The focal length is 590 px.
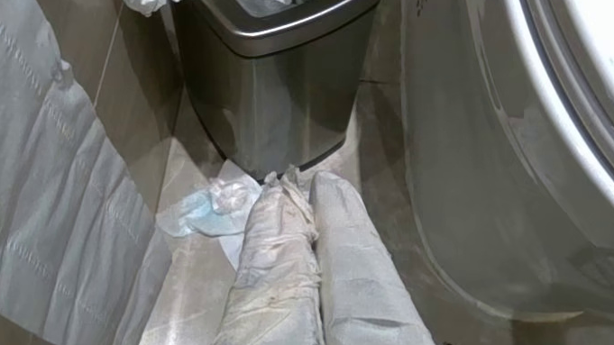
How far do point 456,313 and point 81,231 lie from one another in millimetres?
559

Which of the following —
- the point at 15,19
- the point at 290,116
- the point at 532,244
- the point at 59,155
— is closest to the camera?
the point at 15,19

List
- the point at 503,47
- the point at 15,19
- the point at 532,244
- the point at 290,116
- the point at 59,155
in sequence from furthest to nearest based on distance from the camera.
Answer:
the point at 290,116, the point at 532,244, the point at 503,47, the point at 59,155, the point at 15,19

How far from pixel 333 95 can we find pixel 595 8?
0.376 meters

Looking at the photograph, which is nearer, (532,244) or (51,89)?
(51,89)

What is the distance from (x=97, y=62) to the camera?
51.9 centimetres

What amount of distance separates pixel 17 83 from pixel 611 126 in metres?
0.304

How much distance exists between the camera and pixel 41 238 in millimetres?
226

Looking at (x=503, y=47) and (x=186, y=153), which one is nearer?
(x=503, y=47)

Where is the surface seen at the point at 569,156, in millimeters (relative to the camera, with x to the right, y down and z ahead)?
(155, -9, 367)

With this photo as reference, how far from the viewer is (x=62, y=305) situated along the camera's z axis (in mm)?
257

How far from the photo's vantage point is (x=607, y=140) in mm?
345

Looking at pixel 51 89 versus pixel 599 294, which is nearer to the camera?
pixel 51 89

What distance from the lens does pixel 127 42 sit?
1.948 feet

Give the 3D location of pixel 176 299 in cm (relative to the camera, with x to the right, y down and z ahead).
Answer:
(-16.4, 15.9, 71.7)

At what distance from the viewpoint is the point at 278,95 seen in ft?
2.120

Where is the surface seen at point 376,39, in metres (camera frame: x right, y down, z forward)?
(0.102, -0.200, 0.929)

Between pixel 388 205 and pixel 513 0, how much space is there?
419 millimetres

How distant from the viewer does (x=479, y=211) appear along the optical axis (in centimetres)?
62.9

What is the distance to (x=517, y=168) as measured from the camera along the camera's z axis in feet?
1.527

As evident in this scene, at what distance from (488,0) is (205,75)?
344 millimetres

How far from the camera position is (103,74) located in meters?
0.531

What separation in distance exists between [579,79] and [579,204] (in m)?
0.078
